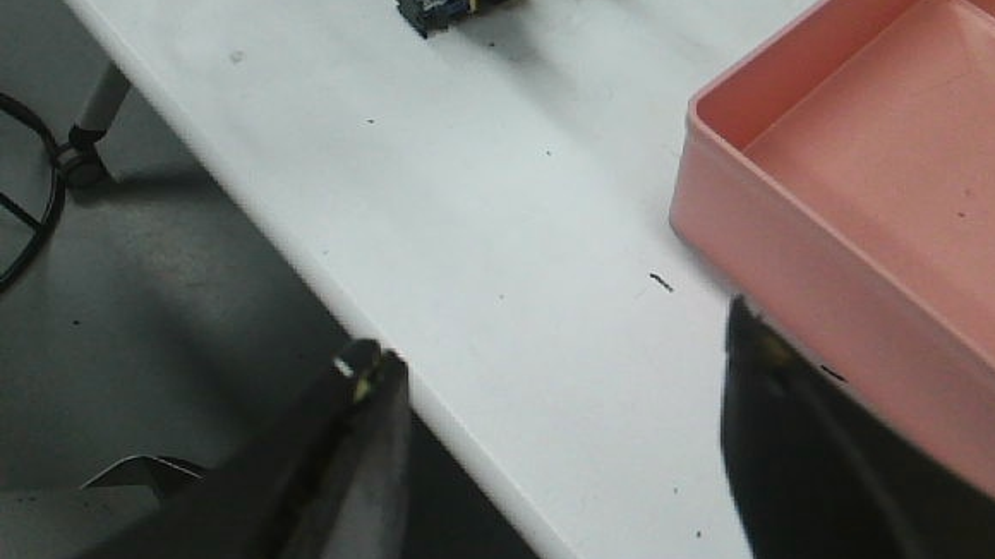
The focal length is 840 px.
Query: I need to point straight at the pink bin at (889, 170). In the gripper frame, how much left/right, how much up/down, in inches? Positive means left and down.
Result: [-7.8, 4.3]
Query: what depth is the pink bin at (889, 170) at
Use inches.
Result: 19.8
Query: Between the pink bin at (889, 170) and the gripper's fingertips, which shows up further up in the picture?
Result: the pink bin at (889, 170)
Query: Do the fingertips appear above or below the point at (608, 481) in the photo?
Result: above
